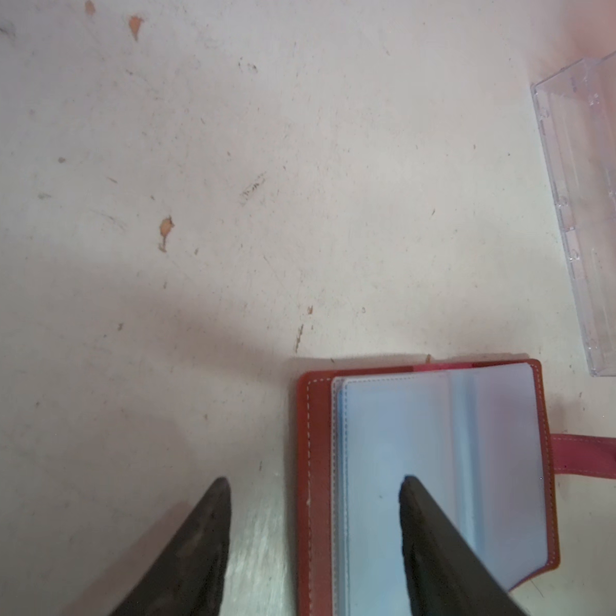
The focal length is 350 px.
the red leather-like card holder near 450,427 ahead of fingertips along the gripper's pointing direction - 5.0cm
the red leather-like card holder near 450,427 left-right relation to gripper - right
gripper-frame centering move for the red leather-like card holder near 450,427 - right 5.9cm, then down 2.5cm
